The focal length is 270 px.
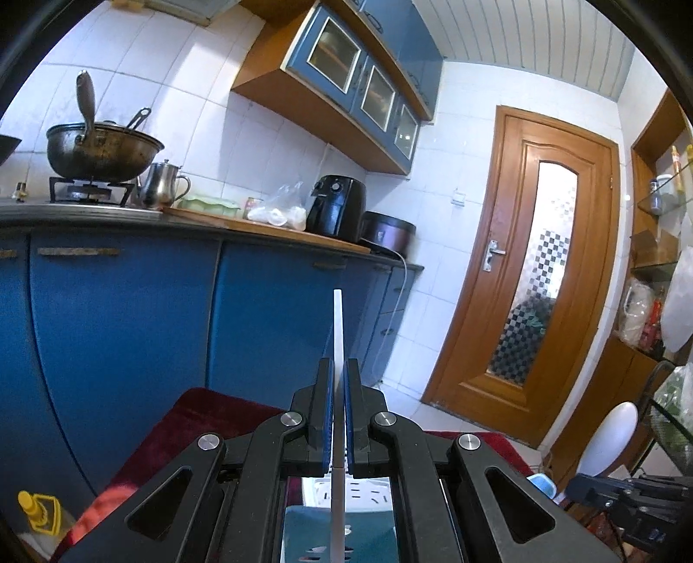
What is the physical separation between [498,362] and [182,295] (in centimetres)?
151.8

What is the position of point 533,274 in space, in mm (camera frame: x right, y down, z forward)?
(1045, -118, 1175)

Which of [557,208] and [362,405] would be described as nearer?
[362,405]

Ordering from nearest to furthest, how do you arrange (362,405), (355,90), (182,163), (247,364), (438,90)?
(362,405) < (247,364) < (182,163) < (355,90) < (438,90)

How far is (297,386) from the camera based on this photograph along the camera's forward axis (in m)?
0.876

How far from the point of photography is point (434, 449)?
0.070 meters

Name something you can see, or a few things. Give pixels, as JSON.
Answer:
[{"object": "white chopstick", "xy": [338, 321]}]

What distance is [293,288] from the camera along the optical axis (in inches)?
27.59

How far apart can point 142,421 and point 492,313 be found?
1.557m

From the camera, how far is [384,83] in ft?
3.248

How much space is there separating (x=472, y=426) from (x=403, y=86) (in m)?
1.963

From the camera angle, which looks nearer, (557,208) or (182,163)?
(182,163)

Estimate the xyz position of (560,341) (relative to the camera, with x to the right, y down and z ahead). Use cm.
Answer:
(120.1, 24.7, 108.8)

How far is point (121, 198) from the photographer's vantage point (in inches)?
18.33

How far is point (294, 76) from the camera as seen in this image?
0.642m

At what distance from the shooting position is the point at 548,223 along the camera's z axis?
1.101m

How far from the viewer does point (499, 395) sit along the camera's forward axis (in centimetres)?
128.2

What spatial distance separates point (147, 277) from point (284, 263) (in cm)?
33.8
